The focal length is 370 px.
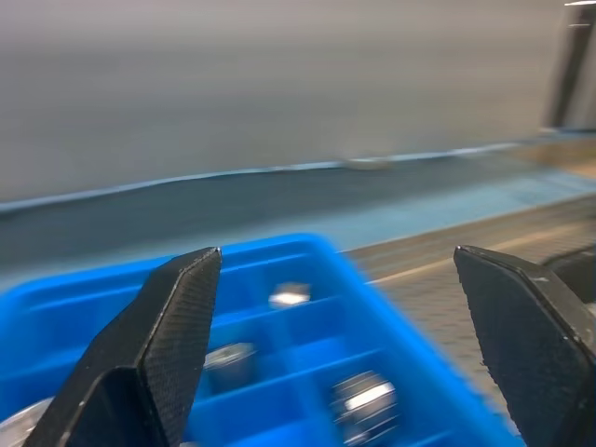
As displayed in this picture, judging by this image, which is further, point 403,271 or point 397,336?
point 403,271

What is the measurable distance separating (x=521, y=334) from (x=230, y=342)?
197 mm

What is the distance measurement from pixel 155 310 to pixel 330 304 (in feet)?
0.648

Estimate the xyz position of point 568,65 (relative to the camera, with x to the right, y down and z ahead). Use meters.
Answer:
(0.554, -0.340, 0.733)

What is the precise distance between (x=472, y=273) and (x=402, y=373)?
0.381 ft

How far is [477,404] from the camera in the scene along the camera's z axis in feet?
0.512

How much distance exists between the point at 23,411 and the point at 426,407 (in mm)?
211

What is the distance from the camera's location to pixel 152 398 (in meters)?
0.062

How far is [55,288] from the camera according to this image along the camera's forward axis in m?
0.252

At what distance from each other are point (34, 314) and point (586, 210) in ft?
1.825

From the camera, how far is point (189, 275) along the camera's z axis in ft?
0.266

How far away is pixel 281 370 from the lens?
0.220m

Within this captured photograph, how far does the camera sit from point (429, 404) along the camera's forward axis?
171 millimetres

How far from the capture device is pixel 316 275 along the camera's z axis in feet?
0.933

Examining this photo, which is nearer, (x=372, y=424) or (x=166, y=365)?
(x=166, y=365)

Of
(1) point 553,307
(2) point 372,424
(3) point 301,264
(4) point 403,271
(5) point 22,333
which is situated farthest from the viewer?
(4) point 403,271

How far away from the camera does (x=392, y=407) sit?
7.34 inches

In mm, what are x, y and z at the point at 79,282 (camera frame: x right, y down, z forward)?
(-157, 38, 255)

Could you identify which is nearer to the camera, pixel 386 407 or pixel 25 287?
pixel 386 407

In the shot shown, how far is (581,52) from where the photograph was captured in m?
0.732

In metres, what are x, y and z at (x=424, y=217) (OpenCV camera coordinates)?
(0.160, -0.015, 0.465)

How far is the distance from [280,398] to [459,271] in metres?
0.137

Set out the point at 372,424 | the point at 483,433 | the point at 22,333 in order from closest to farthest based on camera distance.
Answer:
1. the point at 483,433
2. the point at 372,424
3. the point at 22,333
